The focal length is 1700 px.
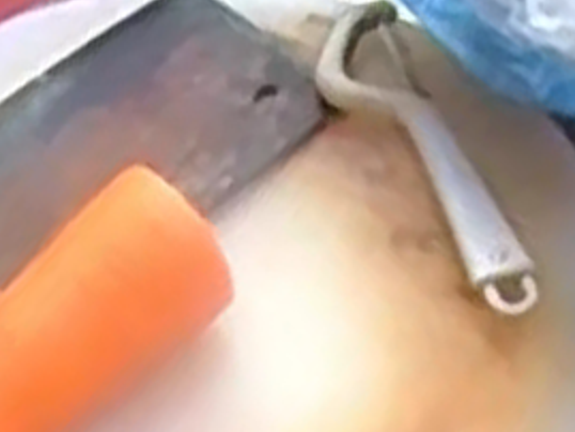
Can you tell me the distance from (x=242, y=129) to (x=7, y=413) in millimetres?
165

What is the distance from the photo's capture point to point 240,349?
634 millimetres

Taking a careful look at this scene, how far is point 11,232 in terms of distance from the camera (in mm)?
693

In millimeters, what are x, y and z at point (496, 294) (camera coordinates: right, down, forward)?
(78, 29, 634)

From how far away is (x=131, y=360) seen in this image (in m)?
0.630

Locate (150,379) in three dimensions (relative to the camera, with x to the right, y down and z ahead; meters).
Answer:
(-0.050, 0.060, 0.628)

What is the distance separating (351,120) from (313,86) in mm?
24

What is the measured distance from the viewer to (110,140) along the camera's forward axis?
714 mm

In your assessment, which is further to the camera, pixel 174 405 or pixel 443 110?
pixel 443 110

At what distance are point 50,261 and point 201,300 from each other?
0.057m

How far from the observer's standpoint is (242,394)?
0.619m

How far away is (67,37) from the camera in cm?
76.0

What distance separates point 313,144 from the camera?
2.325 feet

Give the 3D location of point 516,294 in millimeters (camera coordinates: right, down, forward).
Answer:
(86, 29, 636)

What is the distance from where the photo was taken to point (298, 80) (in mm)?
728

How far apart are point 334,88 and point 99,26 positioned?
0.372 feet

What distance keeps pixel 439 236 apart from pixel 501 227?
3.4 cm

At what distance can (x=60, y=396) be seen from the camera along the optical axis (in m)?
0.621

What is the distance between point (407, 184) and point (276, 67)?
0.277 feet

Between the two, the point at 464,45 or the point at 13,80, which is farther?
the point at 13,80
